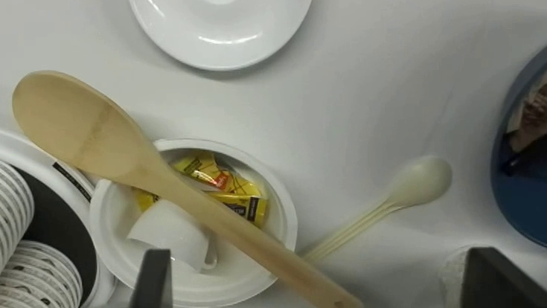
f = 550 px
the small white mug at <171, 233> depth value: 0.419 meters
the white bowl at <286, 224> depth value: 0.390 meters
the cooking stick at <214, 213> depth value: 0.375 meters
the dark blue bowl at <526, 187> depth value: 0.396 meters
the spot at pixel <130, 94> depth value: 0.402 meters
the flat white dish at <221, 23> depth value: 0.371 meters
